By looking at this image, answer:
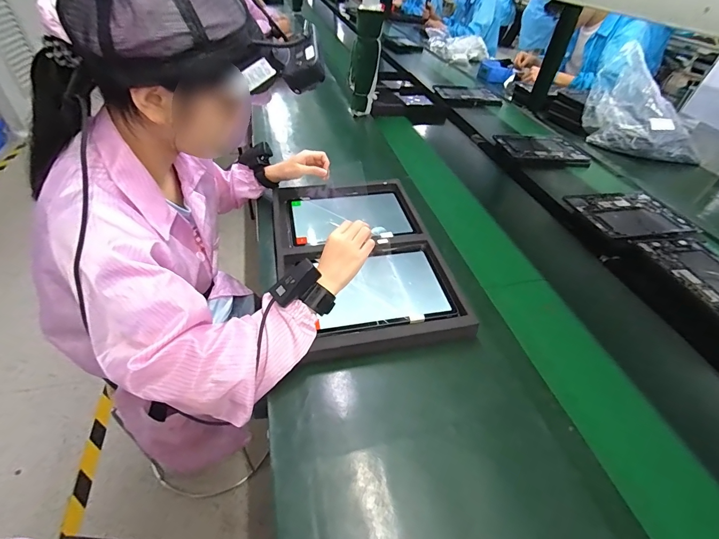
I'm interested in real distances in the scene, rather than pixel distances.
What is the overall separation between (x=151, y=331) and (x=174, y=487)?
0.875m

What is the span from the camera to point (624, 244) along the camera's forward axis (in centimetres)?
74.2

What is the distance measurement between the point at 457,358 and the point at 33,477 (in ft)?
4.251

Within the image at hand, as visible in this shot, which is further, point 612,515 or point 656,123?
point 656,123

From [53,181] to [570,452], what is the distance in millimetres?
718

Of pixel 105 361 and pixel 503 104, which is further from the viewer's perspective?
pixel 503 104

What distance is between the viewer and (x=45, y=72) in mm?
398

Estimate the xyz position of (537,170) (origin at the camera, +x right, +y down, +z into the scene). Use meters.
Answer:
(0.526, -0.293, 1.040)

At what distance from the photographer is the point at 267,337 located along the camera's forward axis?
46.6 centimetres

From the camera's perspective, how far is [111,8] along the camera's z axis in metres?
0.326

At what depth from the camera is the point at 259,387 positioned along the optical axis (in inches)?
18.44

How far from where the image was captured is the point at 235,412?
0.462 metres

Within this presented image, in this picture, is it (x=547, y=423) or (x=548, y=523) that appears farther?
(x=547, y=423)

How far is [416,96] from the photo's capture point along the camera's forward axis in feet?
4.653

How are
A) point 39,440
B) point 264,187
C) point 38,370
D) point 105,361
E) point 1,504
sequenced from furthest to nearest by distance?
point 38,370
point 39,440
point 1,504
point 264,187
point 105,361

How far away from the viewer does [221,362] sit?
0.441m

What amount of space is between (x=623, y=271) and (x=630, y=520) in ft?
1.588

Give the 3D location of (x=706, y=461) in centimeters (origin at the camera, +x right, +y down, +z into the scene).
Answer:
(56.7, 31.4, 57.4)

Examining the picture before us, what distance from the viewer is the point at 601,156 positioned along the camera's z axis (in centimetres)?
118.4

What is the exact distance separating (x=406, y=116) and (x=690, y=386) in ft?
3.617

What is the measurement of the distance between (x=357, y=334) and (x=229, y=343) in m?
0.183

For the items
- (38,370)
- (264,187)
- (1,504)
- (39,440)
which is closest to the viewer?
(264,187)

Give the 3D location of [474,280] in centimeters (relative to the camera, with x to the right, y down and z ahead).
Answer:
(21.3, 2.1, 65.3)
